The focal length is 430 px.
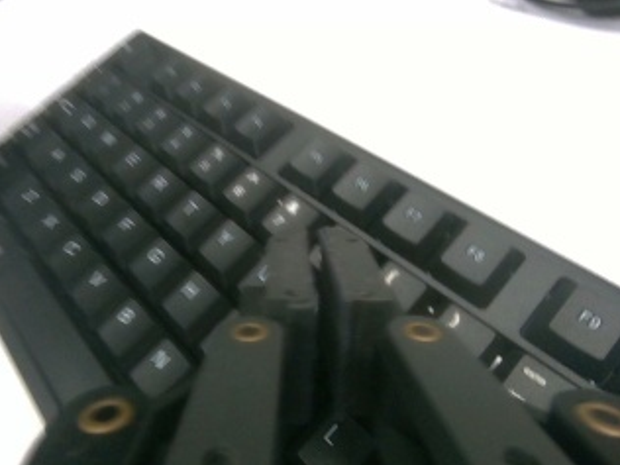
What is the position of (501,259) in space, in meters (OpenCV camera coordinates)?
(0.048, 0.007, 0.112)

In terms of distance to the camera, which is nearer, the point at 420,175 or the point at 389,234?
the point at 389,234

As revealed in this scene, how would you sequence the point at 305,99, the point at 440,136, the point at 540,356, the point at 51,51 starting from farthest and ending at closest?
the point at 51,51 → the point at 305,99 → the point at 440,136 → the point at 540,356

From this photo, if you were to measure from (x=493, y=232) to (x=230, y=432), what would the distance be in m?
0.093

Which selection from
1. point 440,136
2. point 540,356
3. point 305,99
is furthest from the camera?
point 305,99

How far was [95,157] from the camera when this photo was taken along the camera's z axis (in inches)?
6.34

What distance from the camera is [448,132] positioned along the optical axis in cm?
16.4

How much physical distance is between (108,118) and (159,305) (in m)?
0.098

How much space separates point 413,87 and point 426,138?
0.029 m

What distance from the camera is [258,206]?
0.134 m

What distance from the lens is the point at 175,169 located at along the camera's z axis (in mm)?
154

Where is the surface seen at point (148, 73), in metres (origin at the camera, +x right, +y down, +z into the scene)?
(-0.073, -0.071, 0.185)

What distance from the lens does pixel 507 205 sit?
14.5 cm

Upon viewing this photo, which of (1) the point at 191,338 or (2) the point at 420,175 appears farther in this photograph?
(2) the point at 420,175

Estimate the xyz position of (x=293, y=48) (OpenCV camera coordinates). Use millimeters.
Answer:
(-9, -90, 207)

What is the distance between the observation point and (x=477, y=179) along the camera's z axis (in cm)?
15.2

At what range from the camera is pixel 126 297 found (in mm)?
127

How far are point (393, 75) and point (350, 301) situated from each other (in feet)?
0.460

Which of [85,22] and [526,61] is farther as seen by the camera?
[85,22]

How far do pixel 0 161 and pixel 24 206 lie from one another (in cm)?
3.6

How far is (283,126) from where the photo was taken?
0.150 m

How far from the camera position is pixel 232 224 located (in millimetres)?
131

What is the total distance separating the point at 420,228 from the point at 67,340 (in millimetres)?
109
